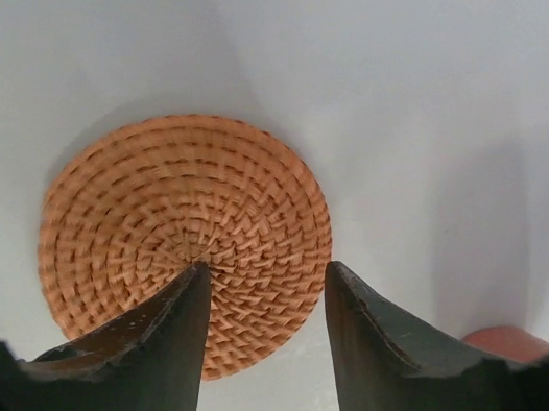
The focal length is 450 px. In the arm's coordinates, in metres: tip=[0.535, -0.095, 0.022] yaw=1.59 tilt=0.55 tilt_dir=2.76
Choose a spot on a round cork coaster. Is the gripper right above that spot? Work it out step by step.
Round cork coaster: at (187, 190)
Spot straight below the gripper: (260, 259)
Gap right in the image ≈ -0.023 m
Gap up in the image ≈ 0.026 m
Image right, in the arm's axes = (cos(yaw), sin(yaw)) = (cos(1.59), sin(1.59)) = (-0.019, 1.000)
Image up, in the arm's axes = (-sin(yaw), cos(yaw)) = (-1.000, -0.019)
Move = gap right × image right + gap up × image up = -0.023 × (-0.019, 1.000) + 0.026 × (-1.000, -0.019) = (-0.026, -0.023) m
Target = tip + move = (0.535, -0.095) + (-0.026, -0.023) = (0.509, -0.118) m
Distance to move = √((-0.026)² + (-0.023)²) = 0.035 m
Lined up (within 0.02 m)? 0.035 ≥ 0.02, so no
